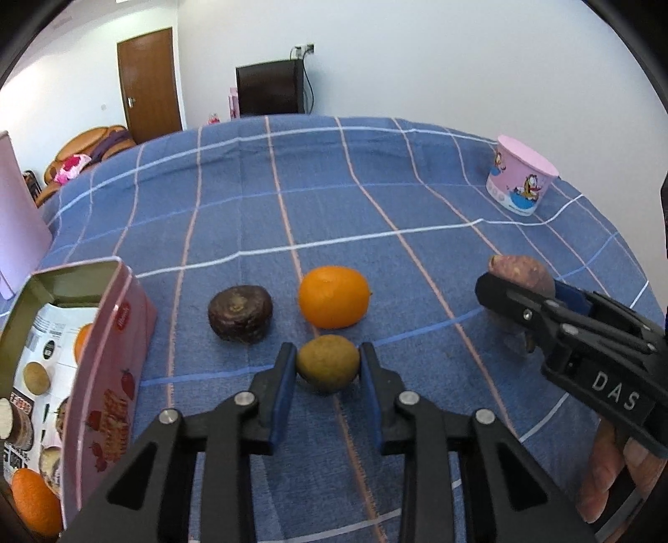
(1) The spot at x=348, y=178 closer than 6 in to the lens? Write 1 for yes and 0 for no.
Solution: 0
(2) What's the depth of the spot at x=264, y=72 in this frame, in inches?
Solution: Approximately 46.5 in.
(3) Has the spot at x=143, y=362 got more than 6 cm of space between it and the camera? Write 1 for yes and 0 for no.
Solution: 1
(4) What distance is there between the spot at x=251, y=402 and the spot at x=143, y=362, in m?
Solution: Around 0.099 m, point to point.
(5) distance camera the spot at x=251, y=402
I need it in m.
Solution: It's 0.073 m away.
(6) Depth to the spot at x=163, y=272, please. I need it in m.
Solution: 0.171 m from the camera.
